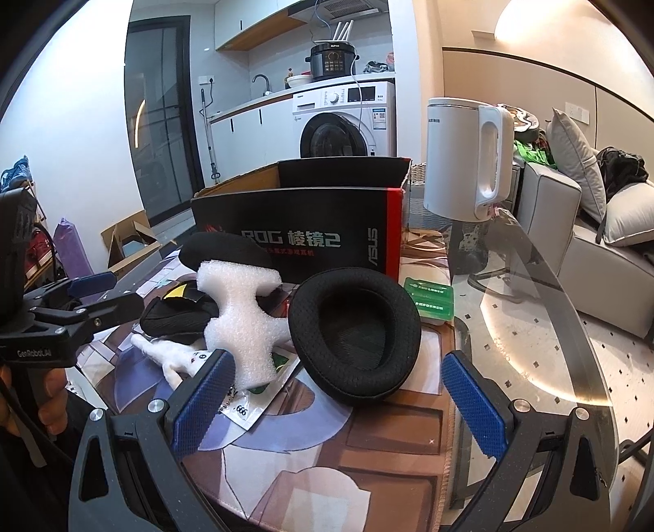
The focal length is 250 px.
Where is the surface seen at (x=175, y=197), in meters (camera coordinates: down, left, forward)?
(-0.791, 1.520, 1.859)

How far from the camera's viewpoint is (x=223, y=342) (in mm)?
145

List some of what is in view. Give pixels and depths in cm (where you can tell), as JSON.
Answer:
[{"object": "white kettle", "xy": [462, 160], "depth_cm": 35.3}, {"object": "glass worktop", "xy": [531, 336]}, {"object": "black box", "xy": [299, 242], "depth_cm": 23.9}]

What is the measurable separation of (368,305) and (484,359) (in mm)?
112

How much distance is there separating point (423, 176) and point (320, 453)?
1.189 metres

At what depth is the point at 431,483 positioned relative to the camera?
10.5 cm

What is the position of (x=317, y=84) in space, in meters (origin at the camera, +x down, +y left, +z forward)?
(-1.124, 0.125, 1.093)

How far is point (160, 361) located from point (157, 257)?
1.060 ft

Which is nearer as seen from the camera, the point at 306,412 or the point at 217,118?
the point at 306,412

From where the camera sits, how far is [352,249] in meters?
0.227

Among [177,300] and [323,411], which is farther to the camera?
[177,300]

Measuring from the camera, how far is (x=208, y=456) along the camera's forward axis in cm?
12.1

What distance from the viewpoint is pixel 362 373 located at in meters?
0.143

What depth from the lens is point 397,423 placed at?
14.2cm

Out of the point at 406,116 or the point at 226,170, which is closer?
the point at 406,116

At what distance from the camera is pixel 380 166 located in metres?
0.372

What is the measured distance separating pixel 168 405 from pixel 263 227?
0.670 feet

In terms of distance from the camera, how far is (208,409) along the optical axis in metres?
0.078
